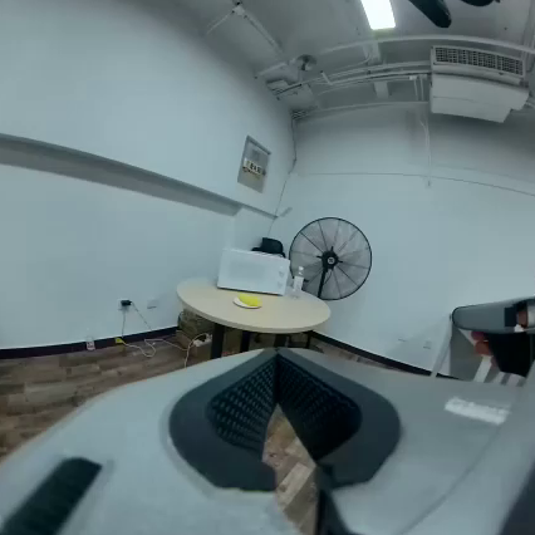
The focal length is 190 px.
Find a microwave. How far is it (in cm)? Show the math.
Pixel: (246, 271)
Edges: (220, 267), (289, 276)
Size in pixels = √((289 - 220)² + (276 - 267)²) = 70 px
True size ≈ 45.8 cm
Distance = focal length × true size / size in pixels = 190 × 45.8 / 70 = 124.3 cm
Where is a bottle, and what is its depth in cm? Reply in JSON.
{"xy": [299, 275], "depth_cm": 127.7}
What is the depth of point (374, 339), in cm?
185.7
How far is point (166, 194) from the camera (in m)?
1.501
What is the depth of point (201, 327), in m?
1.654
